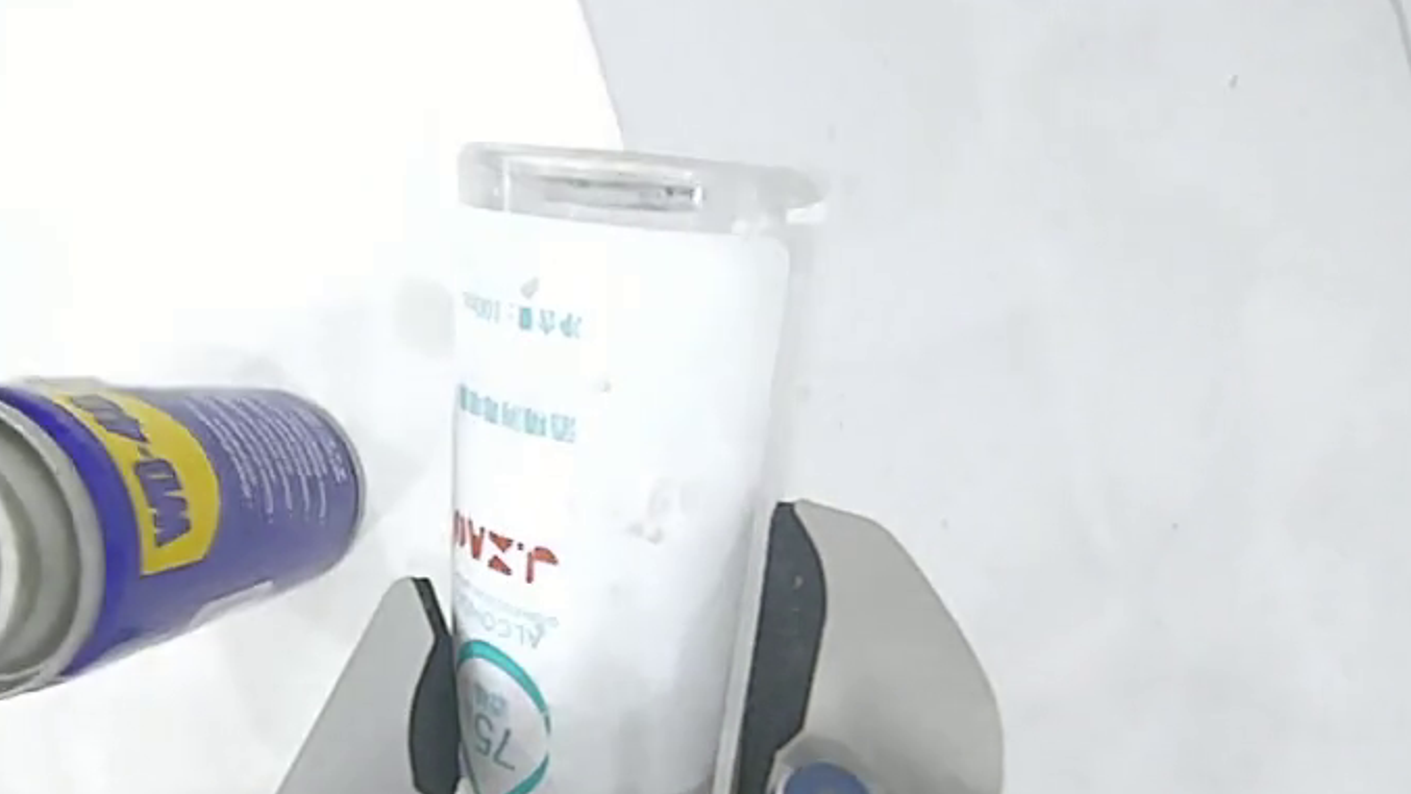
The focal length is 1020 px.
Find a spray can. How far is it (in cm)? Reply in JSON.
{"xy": [1, 538], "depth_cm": 12.6}
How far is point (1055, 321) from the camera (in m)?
0.734
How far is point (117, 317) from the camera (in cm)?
22.3
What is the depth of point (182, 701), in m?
0.238
